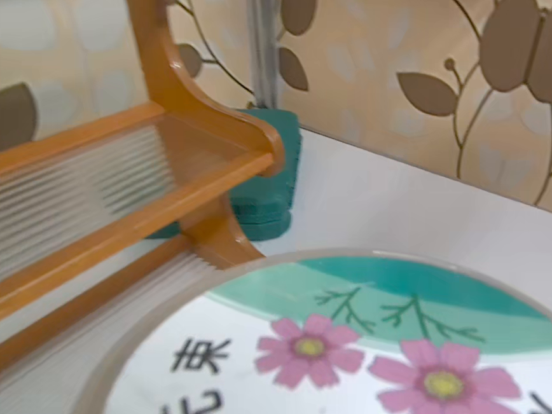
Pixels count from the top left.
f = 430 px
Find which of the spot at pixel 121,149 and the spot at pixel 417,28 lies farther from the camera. spot at pixel 417,28
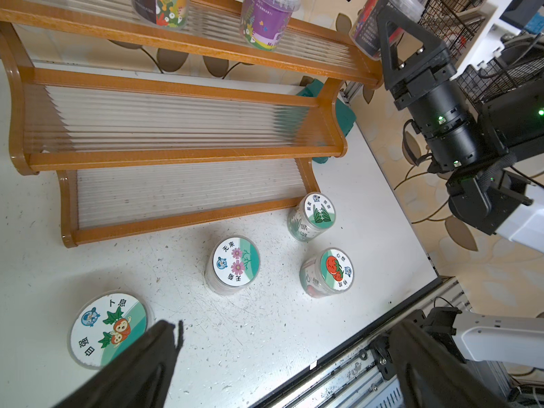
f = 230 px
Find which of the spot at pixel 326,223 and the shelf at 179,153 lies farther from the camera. spot at pixel 326,223
